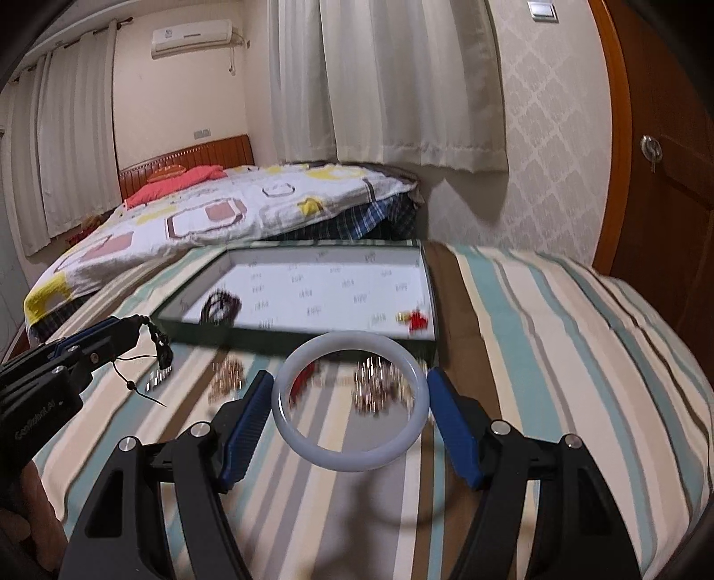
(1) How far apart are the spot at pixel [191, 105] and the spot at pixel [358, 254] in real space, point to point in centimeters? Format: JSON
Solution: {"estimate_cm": 282.3}
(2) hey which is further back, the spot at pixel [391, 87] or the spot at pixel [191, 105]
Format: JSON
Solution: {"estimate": "spot at pixel [191, 105]"}
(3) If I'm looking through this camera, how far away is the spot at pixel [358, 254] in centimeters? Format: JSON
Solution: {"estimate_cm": 41.4}
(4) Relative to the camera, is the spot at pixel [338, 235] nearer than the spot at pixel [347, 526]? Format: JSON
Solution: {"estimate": false}
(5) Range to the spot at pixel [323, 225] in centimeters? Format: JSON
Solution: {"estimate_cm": 88.2}
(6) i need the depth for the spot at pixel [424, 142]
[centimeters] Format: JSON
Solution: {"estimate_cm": 84.6}
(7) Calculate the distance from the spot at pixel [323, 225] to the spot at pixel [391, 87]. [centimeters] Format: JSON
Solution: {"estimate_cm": 59.1}
